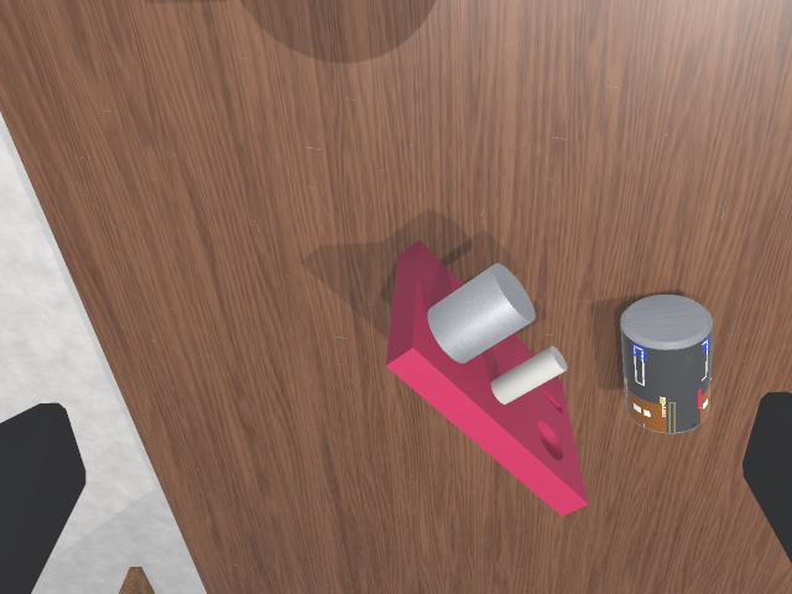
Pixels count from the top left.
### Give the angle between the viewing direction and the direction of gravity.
36 degrees

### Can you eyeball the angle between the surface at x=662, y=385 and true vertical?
72 degrees

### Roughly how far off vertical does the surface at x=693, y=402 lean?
67 degrees

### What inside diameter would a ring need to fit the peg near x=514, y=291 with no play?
5.1 centimetres

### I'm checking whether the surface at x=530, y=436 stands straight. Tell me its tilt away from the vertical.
1 degree

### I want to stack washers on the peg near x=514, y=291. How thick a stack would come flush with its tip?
6.4 centimetres

